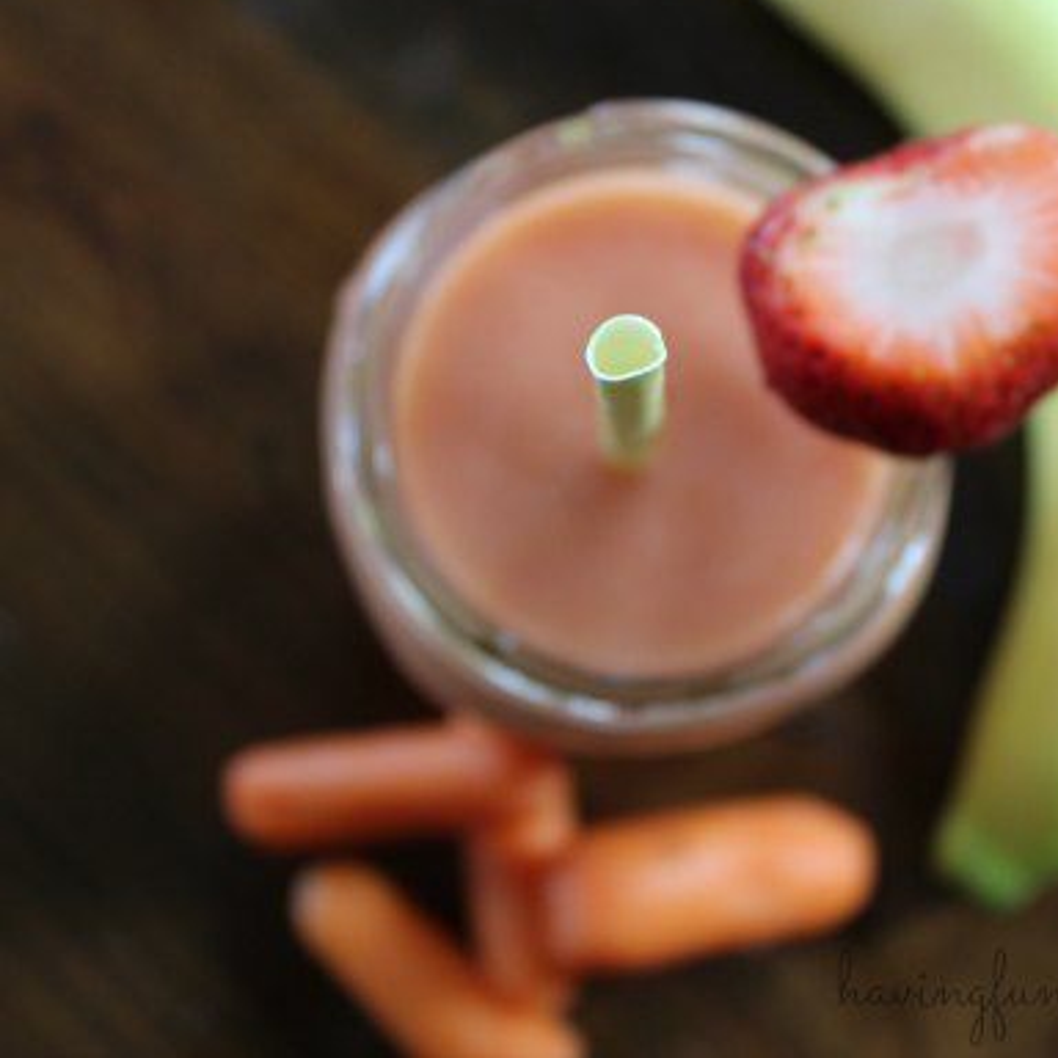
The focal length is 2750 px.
Give me the width of the baby carrot at pixel x=703, y=883, please.

19 mm

What distance is there between the banana tip at pixel x=984, y=869 and the pink smoothie at pixel x=549, y=469?

82 mm

How wide is the green straw at pixel x=626, y=387 where the fingers would close on it?

7 mm

How much jaw opening does the glass jar require?

75 mm

Planning a pinch grasp on the pink smoothie: how wide is it?

61 mm

Of the two, the green straw at pixel x=626, y=387 and the pink smoothie, which one is farther back?

The pink smoothie

In this picture, how far from the camera is the glass jar?

327 mm

What depth would a depth sensor at the camera report for the strawberry half?

292 mm

